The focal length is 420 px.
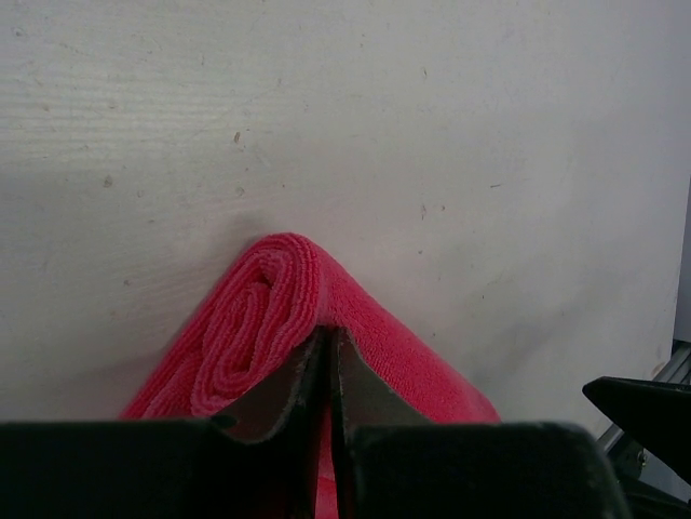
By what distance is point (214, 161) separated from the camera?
0.468 ft

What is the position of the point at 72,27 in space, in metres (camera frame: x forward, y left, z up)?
(0.113, 0.076, 0.064)

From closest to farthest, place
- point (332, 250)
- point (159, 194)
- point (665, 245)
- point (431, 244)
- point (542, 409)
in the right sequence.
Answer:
point (159, 194), point (332, 250), point (431, 244), point (542, 409), point (665, 245)

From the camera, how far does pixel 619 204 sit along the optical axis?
363 millimetres

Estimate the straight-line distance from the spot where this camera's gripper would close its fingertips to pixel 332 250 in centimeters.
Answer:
4.3

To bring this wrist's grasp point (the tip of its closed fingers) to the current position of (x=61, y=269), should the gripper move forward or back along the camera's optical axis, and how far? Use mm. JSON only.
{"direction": "back", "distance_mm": 28}

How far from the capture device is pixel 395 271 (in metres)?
0.204

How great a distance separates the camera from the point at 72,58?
0.114 meters

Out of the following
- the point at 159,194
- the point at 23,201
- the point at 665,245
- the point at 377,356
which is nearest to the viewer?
the point at 23,201

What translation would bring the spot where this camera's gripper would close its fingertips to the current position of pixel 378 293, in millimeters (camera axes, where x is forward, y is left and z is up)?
(51, -20, 10)

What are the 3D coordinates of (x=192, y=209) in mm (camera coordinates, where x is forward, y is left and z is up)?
(140, 53, 18)

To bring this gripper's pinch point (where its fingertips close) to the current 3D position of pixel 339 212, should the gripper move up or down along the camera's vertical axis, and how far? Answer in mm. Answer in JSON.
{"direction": "up", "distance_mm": 46}

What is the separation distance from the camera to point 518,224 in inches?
10.53

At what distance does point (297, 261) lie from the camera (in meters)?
0.138

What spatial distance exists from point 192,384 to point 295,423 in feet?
0.255

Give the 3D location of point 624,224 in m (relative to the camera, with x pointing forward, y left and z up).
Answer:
(0.377, -0.246, 0.035)

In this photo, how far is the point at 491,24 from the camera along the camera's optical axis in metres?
0.222

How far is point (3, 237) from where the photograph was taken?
0.111 m

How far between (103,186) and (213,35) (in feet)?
0.198

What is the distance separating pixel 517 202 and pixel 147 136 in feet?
0.702

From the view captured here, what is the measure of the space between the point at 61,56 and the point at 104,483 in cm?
12.5

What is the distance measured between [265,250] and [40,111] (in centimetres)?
7.3

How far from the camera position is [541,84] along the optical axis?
0.260m

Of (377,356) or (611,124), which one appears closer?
(377,356)

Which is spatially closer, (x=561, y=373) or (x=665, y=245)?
(x=561, y=373)

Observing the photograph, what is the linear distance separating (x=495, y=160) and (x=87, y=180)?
0.664 ft
